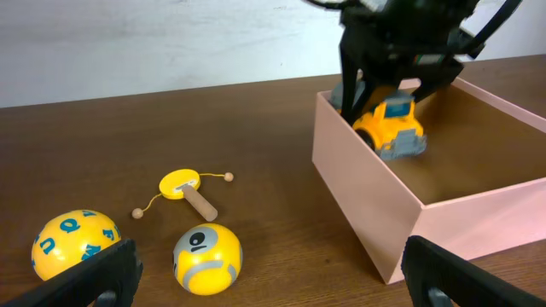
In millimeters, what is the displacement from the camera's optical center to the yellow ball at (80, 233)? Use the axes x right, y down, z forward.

(-158, 64, 223)

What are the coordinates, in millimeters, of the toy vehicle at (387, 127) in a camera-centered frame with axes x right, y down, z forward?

(105, -25, 256)

